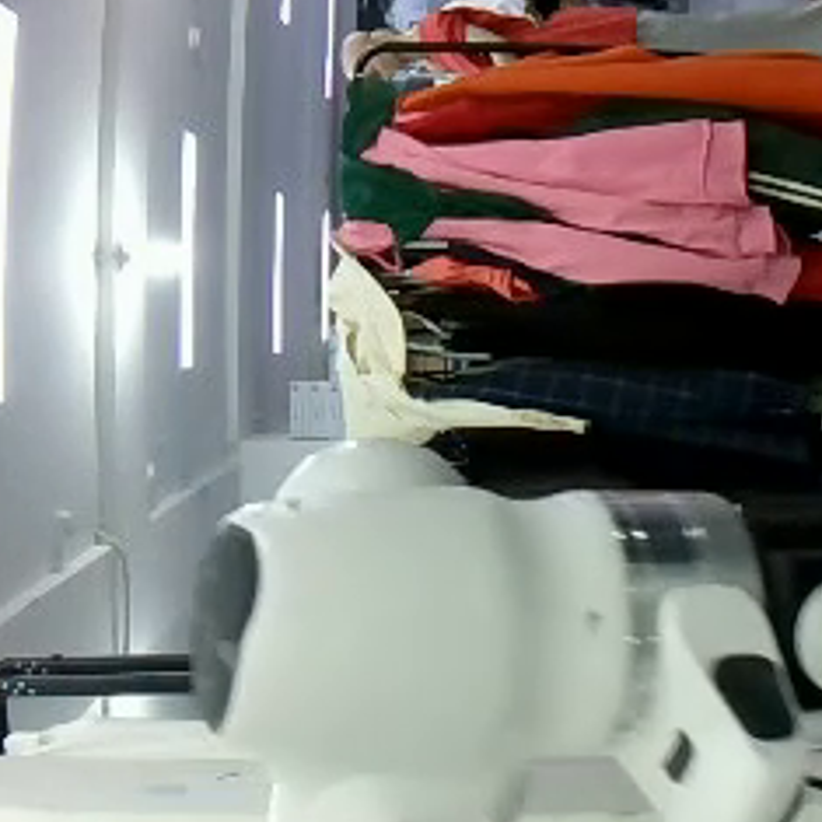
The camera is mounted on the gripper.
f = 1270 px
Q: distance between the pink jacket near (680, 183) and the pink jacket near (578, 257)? Approximately 0.186 m.
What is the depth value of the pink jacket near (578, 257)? Approximately 1.857 m.
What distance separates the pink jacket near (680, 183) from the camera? Approximately 1.810 m.
